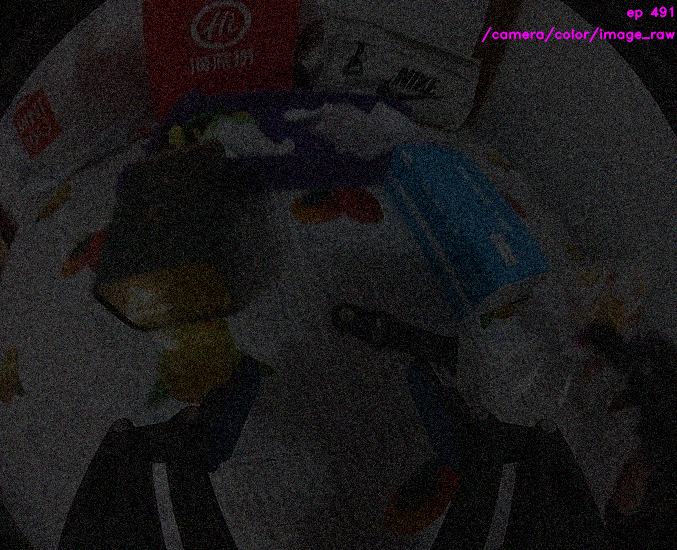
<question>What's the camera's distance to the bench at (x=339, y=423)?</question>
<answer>Roughly 0.136m.</answer>
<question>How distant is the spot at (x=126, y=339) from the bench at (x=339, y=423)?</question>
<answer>It comes to 0.153m.</answer>
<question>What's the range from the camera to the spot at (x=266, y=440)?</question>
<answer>About 0.125m.</answer>
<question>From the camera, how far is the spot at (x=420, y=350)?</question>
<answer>Maybe 0.165m.</answer>
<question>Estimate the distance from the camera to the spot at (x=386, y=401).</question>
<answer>It's 0.146m away.</answer>
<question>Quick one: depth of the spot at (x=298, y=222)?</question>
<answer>Close to 0.207m.</answer>
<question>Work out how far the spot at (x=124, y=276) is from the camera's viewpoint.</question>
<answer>That's 0.096m.</answer>
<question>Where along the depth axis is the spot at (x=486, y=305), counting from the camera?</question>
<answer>Depth: 0.163m.</answer>
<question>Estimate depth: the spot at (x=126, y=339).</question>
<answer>Approximately 0.136m.</answer>
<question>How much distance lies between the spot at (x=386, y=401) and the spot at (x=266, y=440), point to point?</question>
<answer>About 0.075m apart.</answer>
